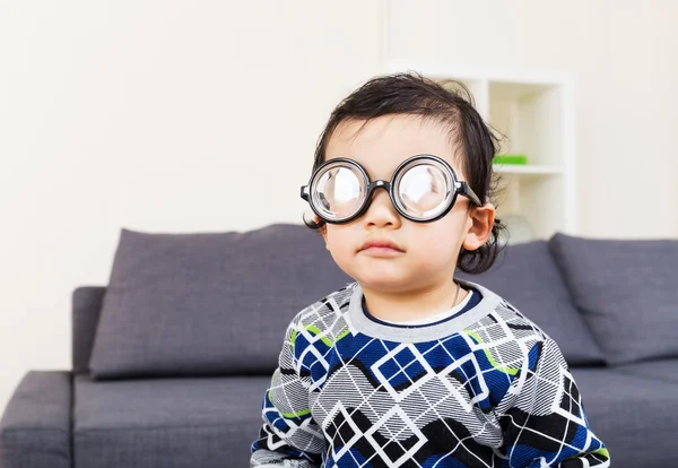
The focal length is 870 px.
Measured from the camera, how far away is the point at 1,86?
2.95 meters

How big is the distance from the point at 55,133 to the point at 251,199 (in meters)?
0.71

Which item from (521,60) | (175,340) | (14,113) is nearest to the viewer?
(175,340)

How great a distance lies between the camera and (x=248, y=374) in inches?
88.4

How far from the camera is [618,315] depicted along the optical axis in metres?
2.44

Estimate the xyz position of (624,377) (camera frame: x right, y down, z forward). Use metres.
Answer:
(0.71, 0.36, 2.16)

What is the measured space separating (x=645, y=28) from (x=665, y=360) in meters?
1.95

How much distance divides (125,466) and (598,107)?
2.76 metres

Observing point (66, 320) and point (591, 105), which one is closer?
point (66, 320)

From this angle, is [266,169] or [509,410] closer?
[509,410]

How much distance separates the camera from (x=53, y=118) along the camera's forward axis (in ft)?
9.81

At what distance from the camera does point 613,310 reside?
8.05ft

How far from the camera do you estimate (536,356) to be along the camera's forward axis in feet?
3.04

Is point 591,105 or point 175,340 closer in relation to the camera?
point 175,340

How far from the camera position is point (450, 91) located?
103 cm

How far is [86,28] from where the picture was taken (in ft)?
9.93

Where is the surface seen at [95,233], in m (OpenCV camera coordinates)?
(-0.85, 0.00, 3.01)

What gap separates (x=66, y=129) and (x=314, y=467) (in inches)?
87.9

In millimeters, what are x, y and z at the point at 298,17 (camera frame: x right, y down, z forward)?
(-151, -814, 3256)

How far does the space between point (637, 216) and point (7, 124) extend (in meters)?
2.61

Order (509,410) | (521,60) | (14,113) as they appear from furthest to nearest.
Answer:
(521,60), (14,113), (509,410)

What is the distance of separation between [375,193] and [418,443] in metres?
0.26

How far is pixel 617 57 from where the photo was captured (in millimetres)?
3783
